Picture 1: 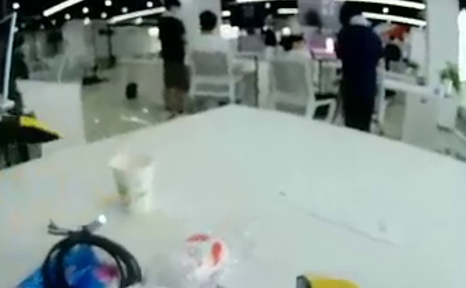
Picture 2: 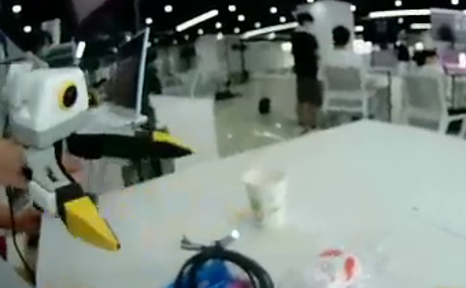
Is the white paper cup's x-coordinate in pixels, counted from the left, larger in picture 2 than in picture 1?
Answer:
yes
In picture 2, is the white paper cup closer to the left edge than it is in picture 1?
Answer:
no
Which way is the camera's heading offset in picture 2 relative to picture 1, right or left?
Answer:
left
